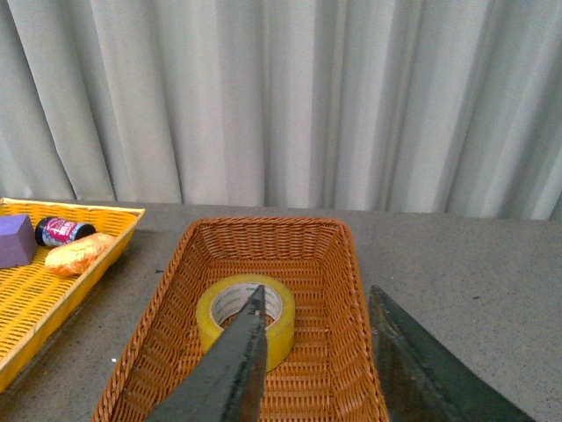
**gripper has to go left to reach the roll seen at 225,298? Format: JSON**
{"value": true}

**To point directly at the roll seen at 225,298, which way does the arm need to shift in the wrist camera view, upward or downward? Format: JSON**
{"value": "down"}

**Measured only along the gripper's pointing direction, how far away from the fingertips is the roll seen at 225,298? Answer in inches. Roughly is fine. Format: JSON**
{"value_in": 9}

